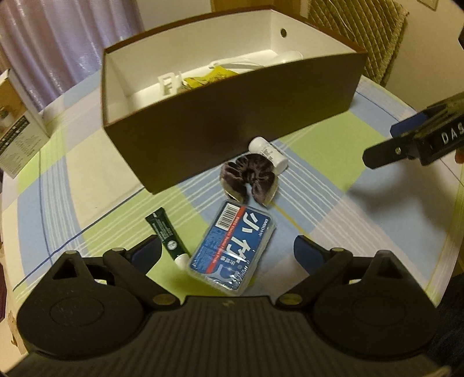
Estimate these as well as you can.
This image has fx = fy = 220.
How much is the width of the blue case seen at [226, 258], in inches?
2.1 inches

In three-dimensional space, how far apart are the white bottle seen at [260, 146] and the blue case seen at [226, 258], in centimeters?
13.7 centimeters

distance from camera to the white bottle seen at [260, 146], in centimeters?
25.3 centimeters

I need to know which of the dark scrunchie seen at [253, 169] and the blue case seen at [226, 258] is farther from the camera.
the dark scrunchie

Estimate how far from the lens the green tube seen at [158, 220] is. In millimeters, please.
233 millimeters

